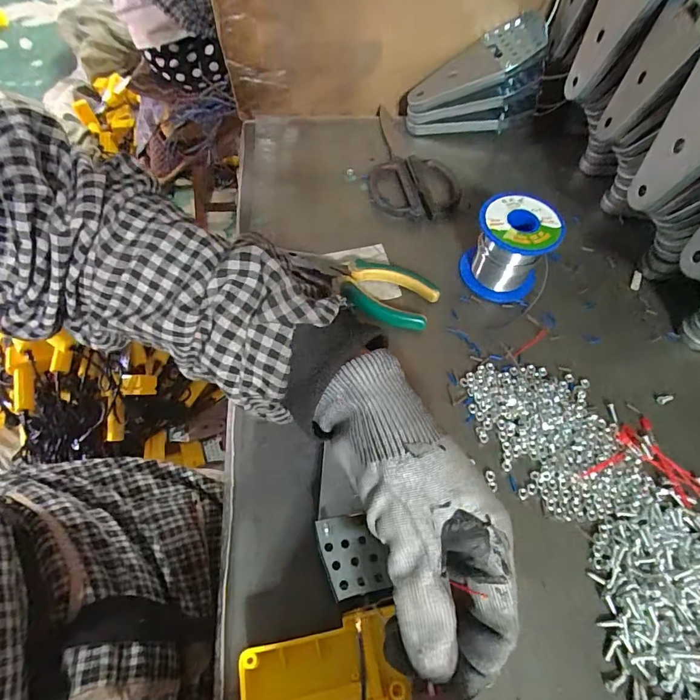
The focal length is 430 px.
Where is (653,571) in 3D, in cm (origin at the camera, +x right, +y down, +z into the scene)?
(18.9, 13.8, 26.8)

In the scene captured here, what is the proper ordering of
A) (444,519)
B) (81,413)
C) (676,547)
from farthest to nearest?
1. (81,413)
2. (676,547)
3. (444,519)

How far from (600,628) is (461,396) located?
162 millimetres

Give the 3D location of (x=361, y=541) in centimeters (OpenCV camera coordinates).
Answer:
(0.7, 11.1, 25.1)

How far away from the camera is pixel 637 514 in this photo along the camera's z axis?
0.288m

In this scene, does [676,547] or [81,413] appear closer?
[676,547]

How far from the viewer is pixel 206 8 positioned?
784mm

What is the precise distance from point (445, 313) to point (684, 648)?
10.26 inches

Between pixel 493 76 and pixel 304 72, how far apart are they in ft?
0.632

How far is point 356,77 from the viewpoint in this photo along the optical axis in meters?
0.466

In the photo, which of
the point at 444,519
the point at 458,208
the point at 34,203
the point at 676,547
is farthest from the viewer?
the point at 458,208

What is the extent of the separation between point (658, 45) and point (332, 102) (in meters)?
0.303

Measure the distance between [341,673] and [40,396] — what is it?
1015 millimetres

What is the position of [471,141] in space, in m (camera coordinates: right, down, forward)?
(0.132, -0.226, 0.468)

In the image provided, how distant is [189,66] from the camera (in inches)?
34.27

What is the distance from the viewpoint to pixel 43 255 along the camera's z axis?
224 millimetres

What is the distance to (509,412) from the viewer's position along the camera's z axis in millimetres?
319

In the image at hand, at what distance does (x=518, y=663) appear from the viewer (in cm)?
24.6

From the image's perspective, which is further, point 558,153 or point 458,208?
point 558,153

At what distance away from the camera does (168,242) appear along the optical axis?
9.25 inches

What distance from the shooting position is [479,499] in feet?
0.611

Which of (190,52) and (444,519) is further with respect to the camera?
(190,52)

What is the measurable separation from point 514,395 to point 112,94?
6.455 ft
